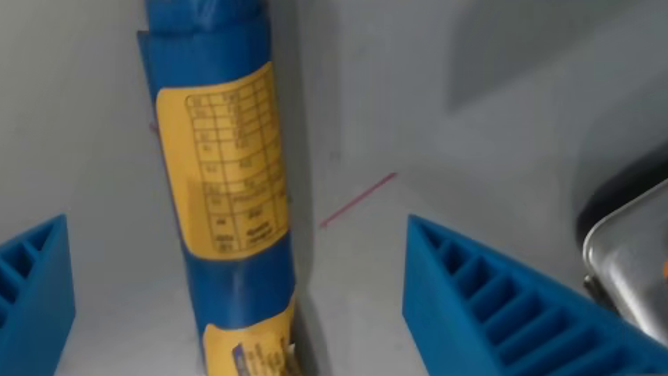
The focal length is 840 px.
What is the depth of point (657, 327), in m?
0.253
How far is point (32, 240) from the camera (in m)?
0.144
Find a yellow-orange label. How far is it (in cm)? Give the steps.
Location: (220, 134)
Opposite edges: (213, 86), (242, 256)
Span in pixels = sqrt((242 - 213)**2 + (256 - 86)**2) = 172 px
Physical span ~ 4.8 cm
Depth = focal length * physical span / span in pixels = 840 * 4.8 / 172 = 23.4 cm
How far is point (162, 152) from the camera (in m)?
0.234
